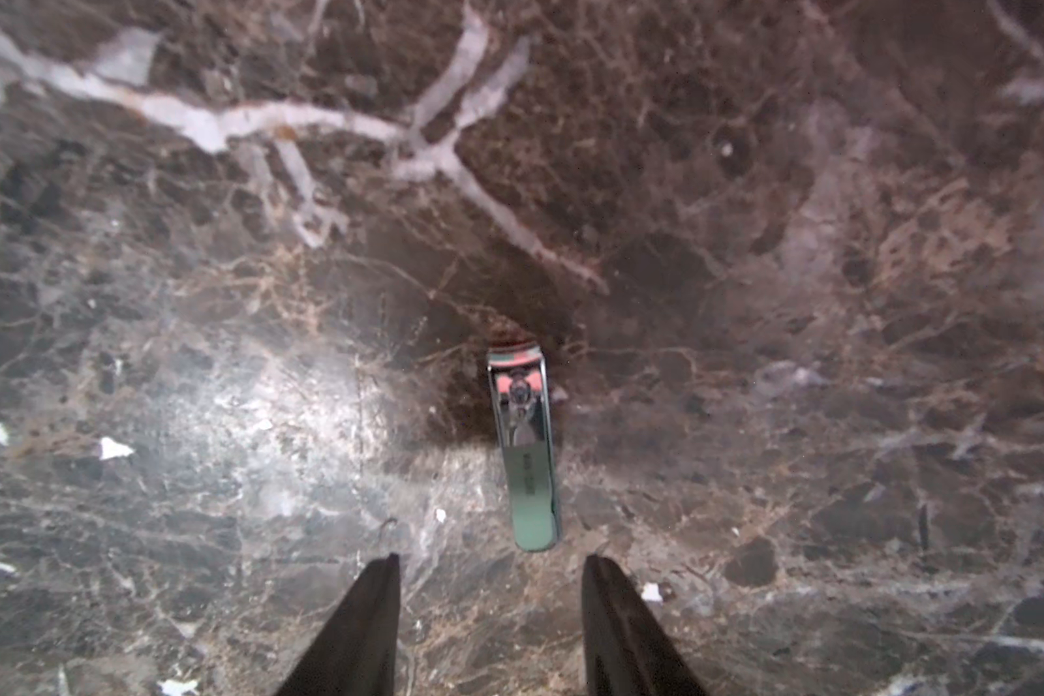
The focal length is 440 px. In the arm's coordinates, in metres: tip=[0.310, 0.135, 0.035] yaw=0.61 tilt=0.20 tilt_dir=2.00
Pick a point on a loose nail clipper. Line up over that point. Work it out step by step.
Loose nail clipper: pixel (525, 451)
Where the gripper would land: (487, 508)
Offset right in the picture ≈ 0.010 m
Offset up in the picture ≈ 0.018 m
Picture right, in the arm's axes = (cos(yaw), sin(yaw)) = (cos(0.61), sin(0.61)) = (0.820, 0.573)
Picture up, in the arm's axes = (-sin(yaw), cos(yaw)) = (-0.573, 0.820)
Move = offset right × picture right + offset up × picture up = 0.010 × (0.820, 0.573) + 0.018 × (-0.573, 0.820) = (-0.002, 0.020) m
Goal = tip + move = (0.310, 0.135) + (-0.002, 0.020) = (0.308, 0.155) m
Distance to move = √((-0.002)² + 0.020²) = 0.02010 m
Lined up before the move (within 0.02 m)? 0.02010 ≥ 0.02, so no
